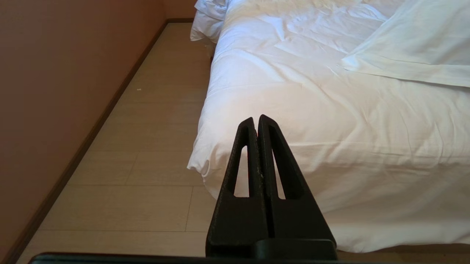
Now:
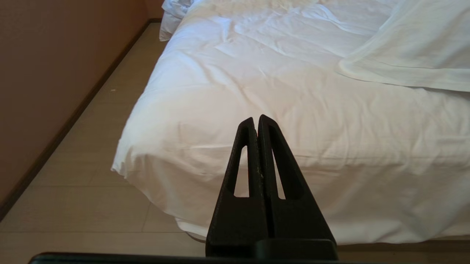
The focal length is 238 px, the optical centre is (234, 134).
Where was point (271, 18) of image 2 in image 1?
[321, 17]
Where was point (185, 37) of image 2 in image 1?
[239, 36]
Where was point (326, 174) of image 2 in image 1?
[416, 173]
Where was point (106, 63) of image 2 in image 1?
[131, 63]
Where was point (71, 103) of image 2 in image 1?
[101, 103]
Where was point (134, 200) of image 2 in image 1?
[173, 199]
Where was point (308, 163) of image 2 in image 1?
[400, 161]
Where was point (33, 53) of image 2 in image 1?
[70, 52]
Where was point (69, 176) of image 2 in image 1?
[105, 175]
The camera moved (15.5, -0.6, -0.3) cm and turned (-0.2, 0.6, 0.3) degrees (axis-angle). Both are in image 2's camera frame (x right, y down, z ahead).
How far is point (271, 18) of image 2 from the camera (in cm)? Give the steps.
Same point in image 1: (321, 17)
Lens distortion: small
With the camera's turn undone = (321, 17) rotated by (0.2, -0.6, -0.3) degrees = (318, 16)
Disparity in x = 318 - 271 = 47 px
Pixels from centre = 318 - 234 = 84 px
Depth = (focal length * move right - pixels from centre * move ahead) / disparity = (238 * 15.5 - 84 * (-0.3)) / 47 = (3689 - (-25.2)) / 47 = 3714.2 / 47 = 79.0 cm
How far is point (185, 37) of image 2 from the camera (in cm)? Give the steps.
Same point in image 1: (239, 36)
Lens distortion: small
With the camera's turn undone = (239, 36) rotated by (0.2, -0.6, -0.3) degrees = (236, 35)
Disparity in x = 236 - 185 = 51 px
Pixels from centre = 236 - 234 = 2 px
Depth = (focal length * move right - pixels from centre * move ahead) / disparity = (238 * 15.5 - 2 * (-0.3)) / 51 = (3689 - (-0.6)) / 51 = 3689.6 / 51 = 72.3 cm
